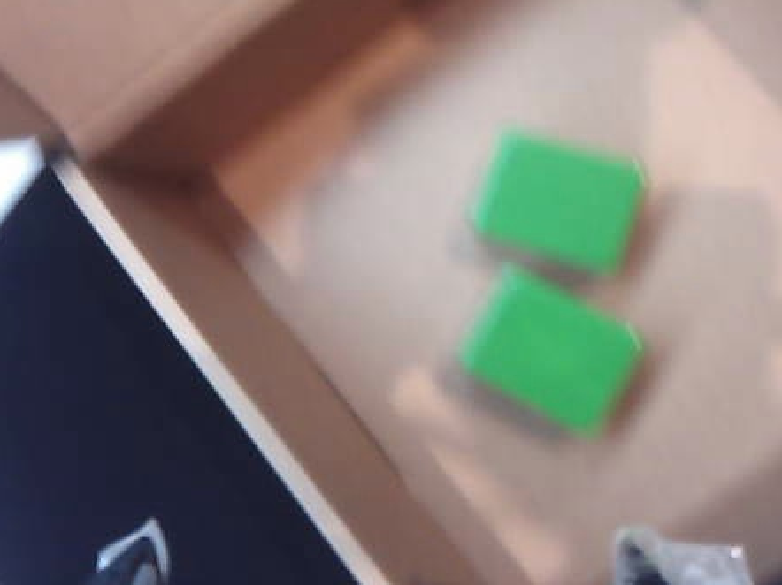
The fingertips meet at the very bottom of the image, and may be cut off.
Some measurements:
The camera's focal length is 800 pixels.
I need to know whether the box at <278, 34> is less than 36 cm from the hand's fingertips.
Yes
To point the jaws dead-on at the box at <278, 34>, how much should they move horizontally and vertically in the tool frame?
4.0 cm left, 2.6 cm up
